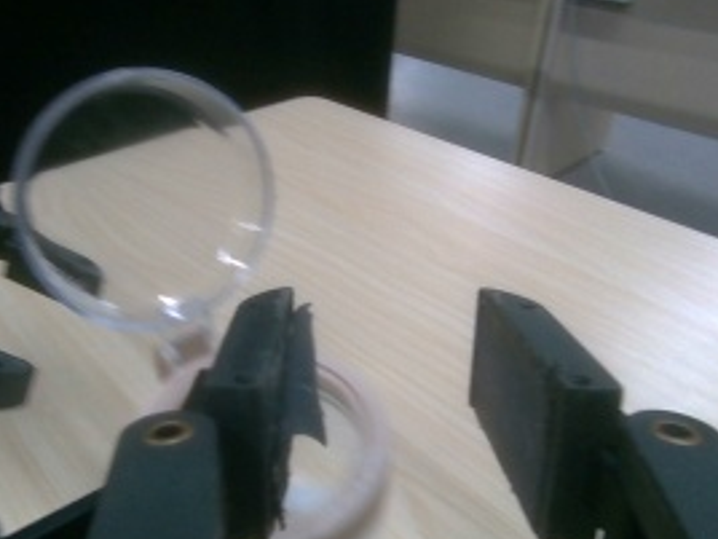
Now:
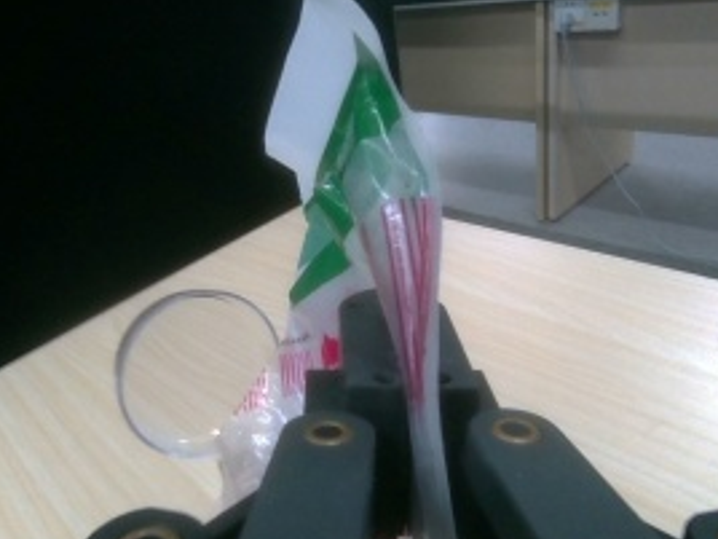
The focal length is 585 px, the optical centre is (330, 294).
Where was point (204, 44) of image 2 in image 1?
out of view
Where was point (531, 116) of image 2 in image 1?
[520, 80]
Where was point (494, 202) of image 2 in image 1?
hidden
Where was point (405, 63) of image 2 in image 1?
out of view
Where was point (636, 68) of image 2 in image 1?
[637, 47]
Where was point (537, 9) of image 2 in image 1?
out of view
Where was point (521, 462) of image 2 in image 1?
on the gripper
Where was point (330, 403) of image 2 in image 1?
on the gripper
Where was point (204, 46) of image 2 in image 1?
out of view
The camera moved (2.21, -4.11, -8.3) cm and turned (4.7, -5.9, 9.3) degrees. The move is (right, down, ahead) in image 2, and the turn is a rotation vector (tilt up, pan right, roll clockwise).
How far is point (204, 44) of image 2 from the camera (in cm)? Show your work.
In image 1: out of view, so can't triangulate
Estimated depth ≈ 106.0 cm
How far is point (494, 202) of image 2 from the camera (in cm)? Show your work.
In image 1: hidden, so can't triangulate
Estimated depth ≈ 201.9 cm
